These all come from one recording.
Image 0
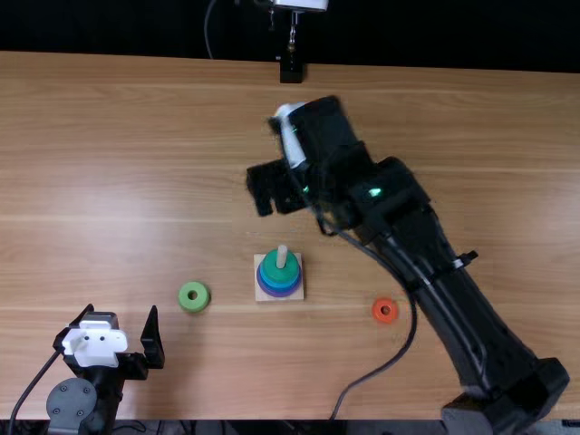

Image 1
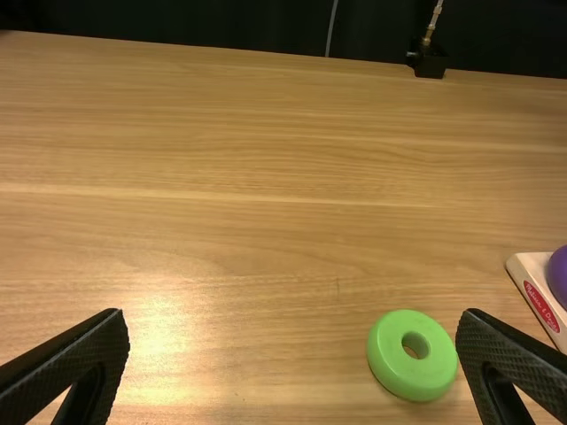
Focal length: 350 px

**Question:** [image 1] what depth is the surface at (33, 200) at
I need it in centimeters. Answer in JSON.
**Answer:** {"result_cm": 28.1}

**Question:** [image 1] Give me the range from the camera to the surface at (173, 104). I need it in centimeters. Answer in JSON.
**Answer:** {"result_cm": 41.0}

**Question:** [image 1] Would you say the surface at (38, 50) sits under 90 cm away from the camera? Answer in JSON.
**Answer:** {"result": true}

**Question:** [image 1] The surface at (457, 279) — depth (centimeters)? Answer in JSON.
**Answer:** {"result_cm": 26.6}

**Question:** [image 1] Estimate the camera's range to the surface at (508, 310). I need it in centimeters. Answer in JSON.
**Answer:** {"result_cm": 25.0}

